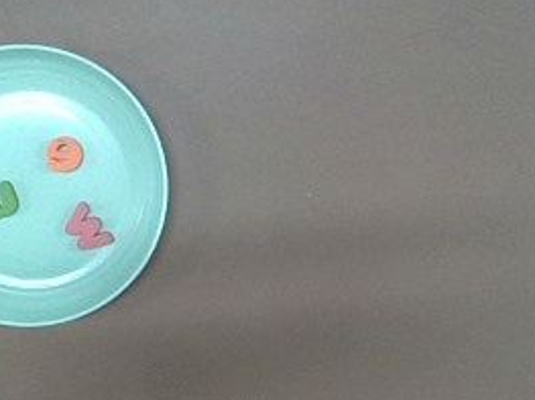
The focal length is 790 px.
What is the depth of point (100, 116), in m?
0.56
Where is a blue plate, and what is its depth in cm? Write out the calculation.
Location: (23, 177)
Edge pixels: (25, 45), (25, 325)
Apparent size = 325 - 45 = 280 px
True size ≈ 19.8 cm
Distance from the camera = focal length * true size / apparent size = 790 * 19.8 / 280 = 55.9 cm
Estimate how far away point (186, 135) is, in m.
0.57
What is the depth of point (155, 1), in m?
0.56
